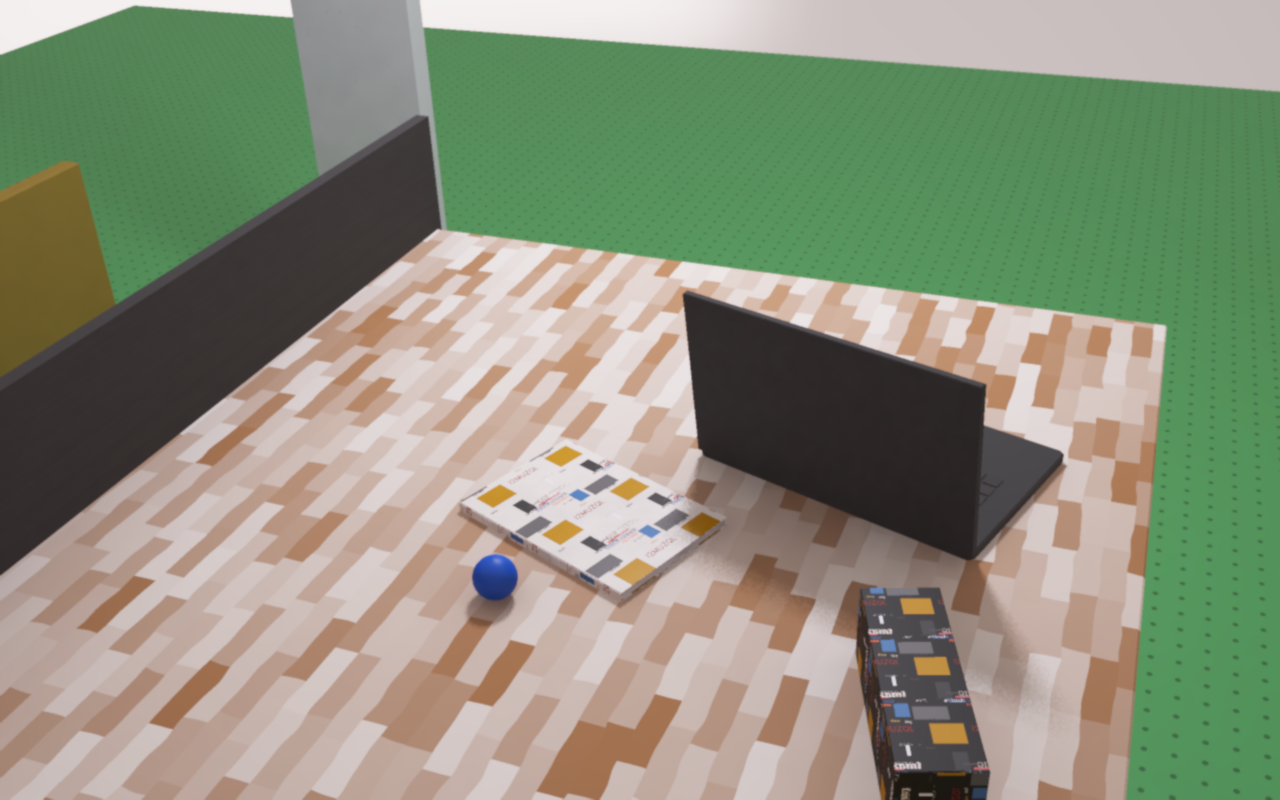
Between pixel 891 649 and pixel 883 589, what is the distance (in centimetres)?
7.5

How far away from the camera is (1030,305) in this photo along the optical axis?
338.1 centimetres

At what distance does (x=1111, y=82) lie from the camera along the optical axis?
16.224 feet

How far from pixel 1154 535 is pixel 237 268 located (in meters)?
1.82

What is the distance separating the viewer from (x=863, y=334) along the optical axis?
64.96 inches

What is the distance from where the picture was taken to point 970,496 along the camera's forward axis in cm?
120.0

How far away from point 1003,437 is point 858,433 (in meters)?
0.25

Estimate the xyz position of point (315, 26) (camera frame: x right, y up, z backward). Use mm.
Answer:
(-697, 802, -2803)

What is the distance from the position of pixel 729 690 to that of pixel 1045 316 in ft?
2.64

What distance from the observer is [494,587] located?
119.6cm

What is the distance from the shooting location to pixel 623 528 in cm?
129.4

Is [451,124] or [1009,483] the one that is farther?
[451,124]

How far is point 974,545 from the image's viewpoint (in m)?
1.24

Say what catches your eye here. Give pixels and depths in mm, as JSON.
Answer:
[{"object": "ball", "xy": [494, 577], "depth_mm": 1195}, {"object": "book", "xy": [594, 518], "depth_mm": 1310}]

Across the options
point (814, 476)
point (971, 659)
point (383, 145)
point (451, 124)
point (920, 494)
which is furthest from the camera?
point (451, 124)

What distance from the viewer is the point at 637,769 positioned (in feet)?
3.40

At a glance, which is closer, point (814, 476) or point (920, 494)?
point (920, 494)

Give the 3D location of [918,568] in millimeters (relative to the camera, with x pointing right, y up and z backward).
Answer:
(265, -160, -1242)
